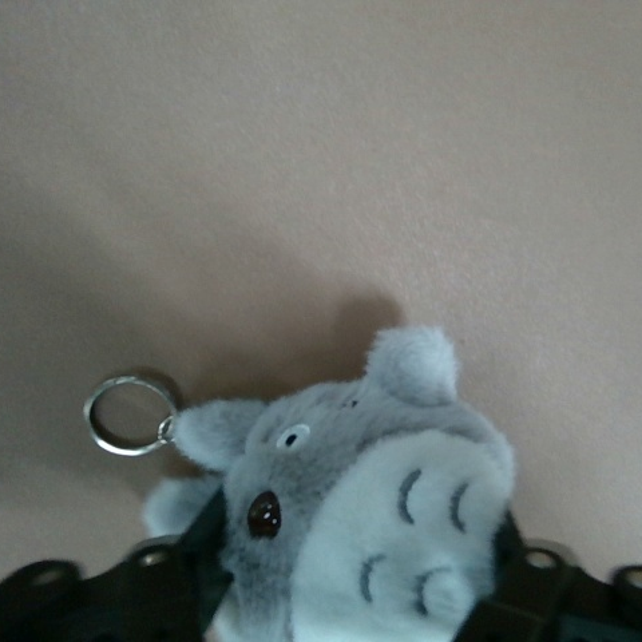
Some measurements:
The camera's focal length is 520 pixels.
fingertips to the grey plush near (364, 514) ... 5.5cm.
